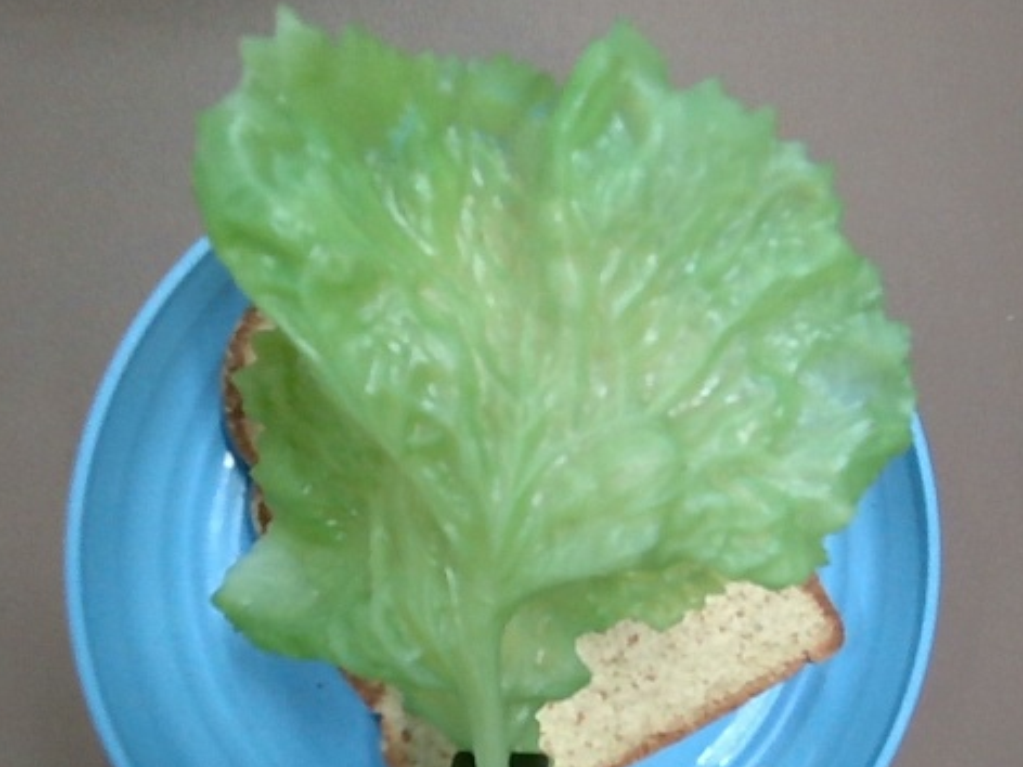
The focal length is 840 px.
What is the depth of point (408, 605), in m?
0.13
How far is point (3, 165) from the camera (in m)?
0.20
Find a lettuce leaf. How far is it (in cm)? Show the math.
Pixel: (555, 453)
Edge pixels: (196, 150), (797, 584)
Size in the image = sqrt((797 - 196)**2 + (584 - 150)**2) = 741 px
Actual size ~ 10.4 cm
Distance from the camera = focal length * actual size / size in the image = 840 * 10.4 / 741 = 11.8 cm
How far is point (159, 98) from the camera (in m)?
0.21
